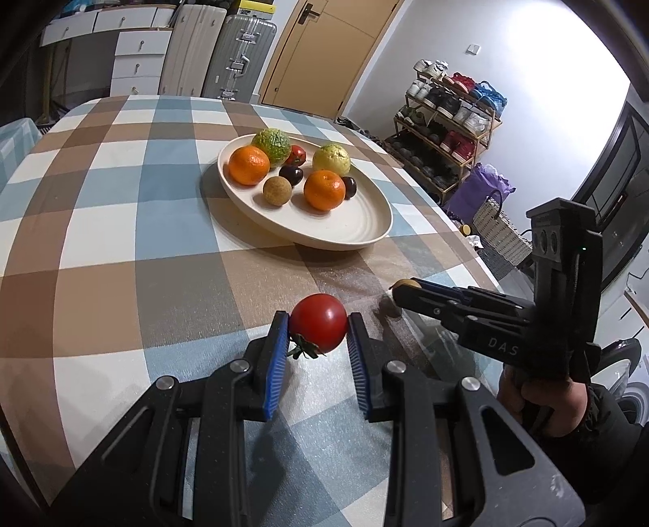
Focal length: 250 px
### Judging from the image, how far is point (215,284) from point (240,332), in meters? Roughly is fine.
0.04 meters

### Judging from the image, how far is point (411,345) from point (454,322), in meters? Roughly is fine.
0.05 meters

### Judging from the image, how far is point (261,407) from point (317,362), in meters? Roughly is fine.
0.09 meters

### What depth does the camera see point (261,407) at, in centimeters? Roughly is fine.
6 centimeters

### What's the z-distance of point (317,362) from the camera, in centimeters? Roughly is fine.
15 centimeters

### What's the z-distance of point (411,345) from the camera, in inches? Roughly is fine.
8 inches

